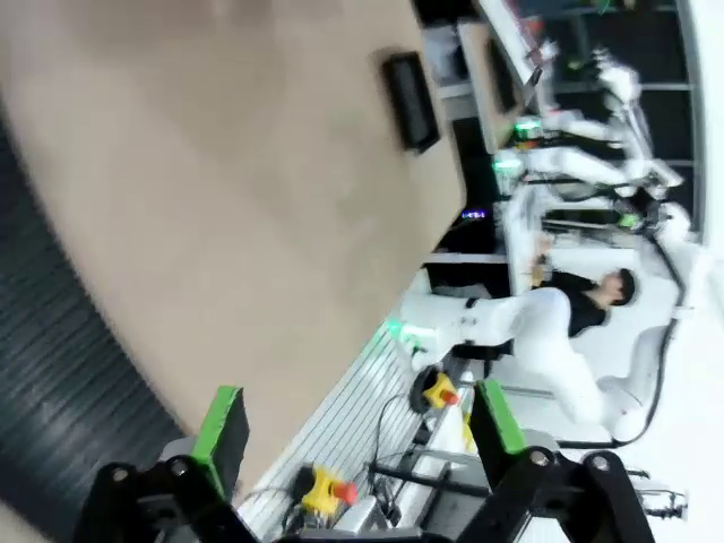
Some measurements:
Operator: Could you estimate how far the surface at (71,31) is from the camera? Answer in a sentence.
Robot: The surface at (71,31) has a depth from the camera of 9.2 inches.
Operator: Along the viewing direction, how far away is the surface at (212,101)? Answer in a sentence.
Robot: The surface at (212,101) appears at a camera distance of 14.7 inches.
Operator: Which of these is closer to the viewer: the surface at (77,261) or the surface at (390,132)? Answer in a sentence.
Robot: Of the surface at (390,132) and the surface at (77,261), the one nearer the lens is the surface at (77,261).
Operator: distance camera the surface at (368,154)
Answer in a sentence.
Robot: In camera coordinates, the surface at (368,154) has a depth of 24.3 inches.
